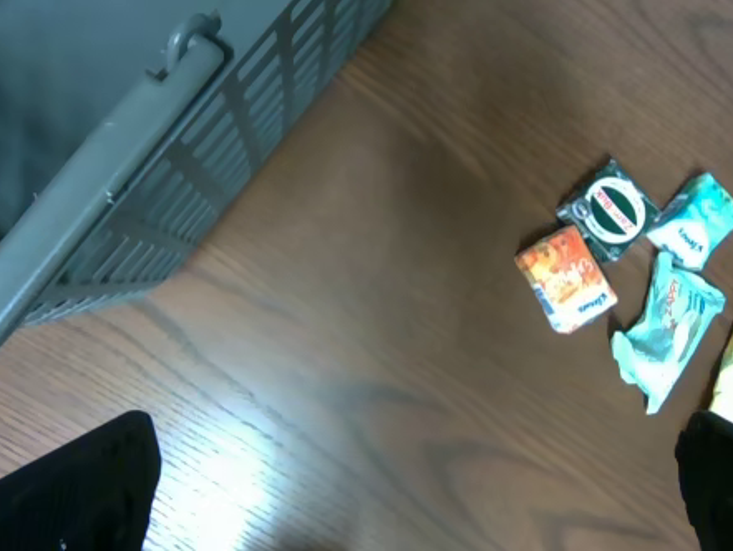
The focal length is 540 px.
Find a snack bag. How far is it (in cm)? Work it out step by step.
Location: (559, 266)
Edges: (542, 239), (590, 321)
Span in pixels = √((590 − 542)² + (321 − 239)²) = 95 px
True span ≈ 7.6 cm
Distance from the camera = focal length × true span ÷ span in pixels = 540 × 7.6 ÷ 95 = 43.2 cm
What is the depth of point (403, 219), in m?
0.447
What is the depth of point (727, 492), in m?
0.079
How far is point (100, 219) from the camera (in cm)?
15.4
